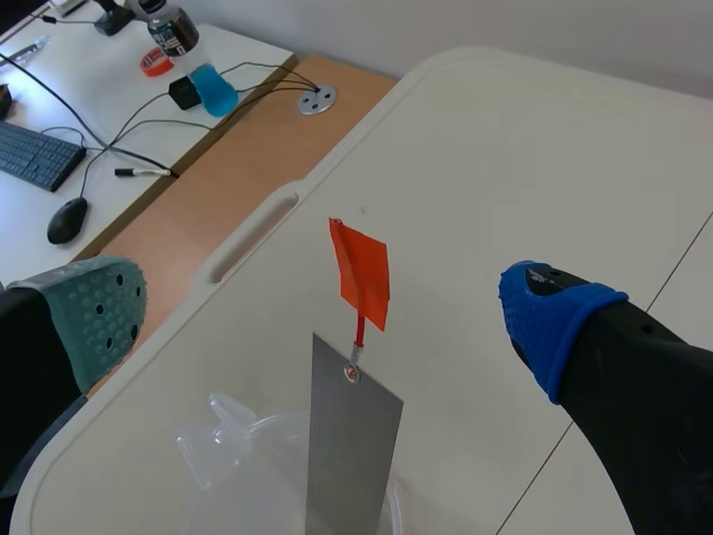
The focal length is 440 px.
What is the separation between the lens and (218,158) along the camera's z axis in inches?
31.70

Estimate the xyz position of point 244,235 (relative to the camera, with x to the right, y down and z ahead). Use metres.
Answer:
(-0.105, -0.026, 0.390)

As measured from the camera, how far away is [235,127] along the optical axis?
838 millimetres

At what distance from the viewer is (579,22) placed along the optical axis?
19.14 inches

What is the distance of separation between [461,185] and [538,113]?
0.095 meters

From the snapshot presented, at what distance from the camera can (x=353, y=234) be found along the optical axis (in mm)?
121

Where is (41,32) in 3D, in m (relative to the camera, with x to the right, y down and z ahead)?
(-1.010, -0.732, 1.353)

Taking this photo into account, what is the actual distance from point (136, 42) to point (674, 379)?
1379 mm

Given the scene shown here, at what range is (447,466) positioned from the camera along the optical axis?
252 millimetres

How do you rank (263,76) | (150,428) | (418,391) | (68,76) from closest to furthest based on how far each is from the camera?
1. (418,391)
2. (150,428)
3. (263,76)
4. (68,76)

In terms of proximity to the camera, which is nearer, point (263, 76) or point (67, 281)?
point (67, 281)

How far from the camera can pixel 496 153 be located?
35.5 cm

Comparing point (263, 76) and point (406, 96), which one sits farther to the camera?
point (263, 76)

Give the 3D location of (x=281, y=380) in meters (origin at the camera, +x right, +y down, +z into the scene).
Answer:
(-0.057, 0.081, 0.307)

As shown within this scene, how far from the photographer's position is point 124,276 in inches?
3.89

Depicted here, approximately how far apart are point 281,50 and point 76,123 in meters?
0.519

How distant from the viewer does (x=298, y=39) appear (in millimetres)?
892

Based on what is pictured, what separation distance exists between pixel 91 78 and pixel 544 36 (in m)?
1.096

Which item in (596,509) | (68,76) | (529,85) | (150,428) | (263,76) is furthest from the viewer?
(68,76)

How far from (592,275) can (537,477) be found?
13.1cm

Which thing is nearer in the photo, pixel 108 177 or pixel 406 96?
pixel 406 96

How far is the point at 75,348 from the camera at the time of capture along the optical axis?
0.086 metres

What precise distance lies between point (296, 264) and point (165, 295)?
0.407 metres
